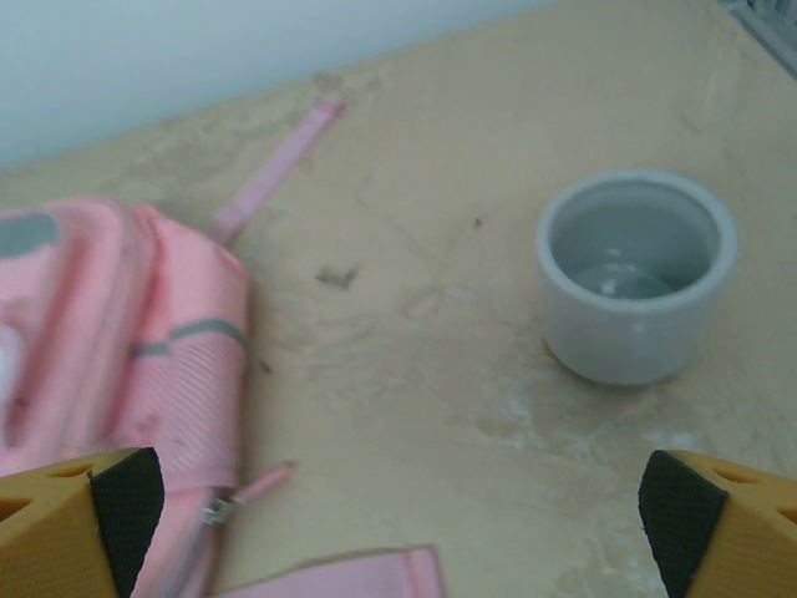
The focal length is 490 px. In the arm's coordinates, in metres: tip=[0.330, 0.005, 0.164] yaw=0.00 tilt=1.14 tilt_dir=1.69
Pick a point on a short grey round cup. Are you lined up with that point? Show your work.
Short grey round cup: pixel (635, 275)
Spot straight below the gripper: (497, 587)
Offset right in the picture ≈ 0.092 m
Offset up in the picture ≈ 0.137 m
Picture right, in the arm's axes = (cos(yaw), sin(yaw)) = (cos(0.00), sin(0.00)) = (1.000, 0.000)
Picture up, in the arm's axes = (-sin(yaw), cos(yaw)) = (0.000, 1.000)
Move = offset right × picture right + offset up × picture up = 0.092 × (1.000, 0.000) + 0.137 × (0.000, 1.000) = (0.092, 0.137) m
Target = tip + move = (0.330, 0.005) + (0.092, 0.137) = (0.422, 0.142) m
Distance to move = √(0.092² + 0.137²) = 0.165 m
Lined up (within 0.02 m)? 0.165 ≥ 0.02, so no
